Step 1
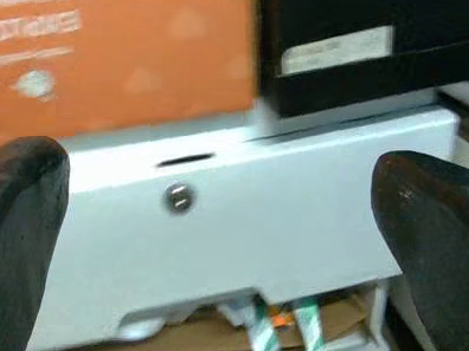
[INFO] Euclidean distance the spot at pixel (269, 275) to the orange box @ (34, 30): 25.8 cm
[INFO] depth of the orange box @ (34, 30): 26.7 cm
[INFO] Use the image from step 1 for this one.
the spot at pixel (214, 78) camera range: 31.2 cm
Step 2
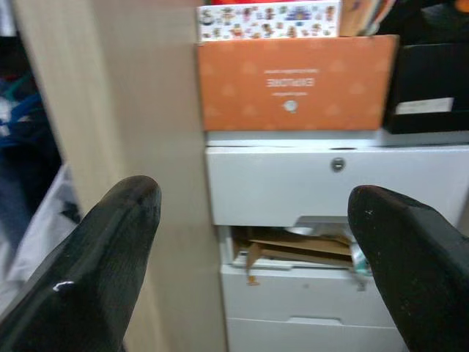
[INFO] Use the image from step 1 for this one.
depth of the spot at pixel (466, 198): 7.7 cm
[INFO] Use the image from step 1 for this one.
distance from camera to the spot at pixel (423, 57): 31.9 cm
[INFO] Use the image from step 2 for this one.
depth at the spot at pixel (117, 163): 18.8 cm
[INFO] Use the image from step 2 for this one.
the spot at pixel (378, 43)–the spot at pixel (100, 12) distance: 35.6 cm
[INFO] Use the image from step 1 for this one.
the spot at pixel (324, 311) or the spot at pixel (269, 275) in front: the spot at pixel (269, 275)
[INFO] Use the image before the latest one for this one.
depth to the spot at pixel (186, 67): 30.3 cm
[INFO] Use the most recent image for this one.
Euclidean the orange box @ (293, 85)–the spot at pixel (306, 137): 8.6 cm
